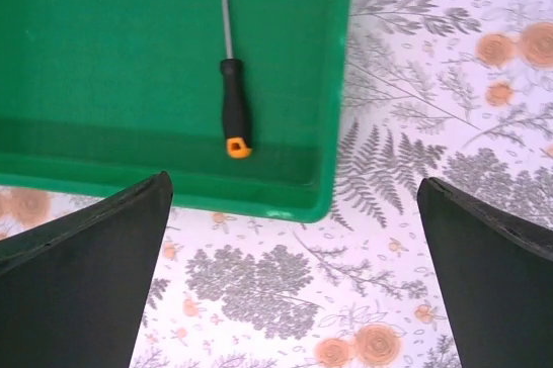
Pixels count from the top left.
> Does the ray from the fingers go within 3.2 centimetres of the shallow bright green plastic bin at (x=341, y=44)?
nope
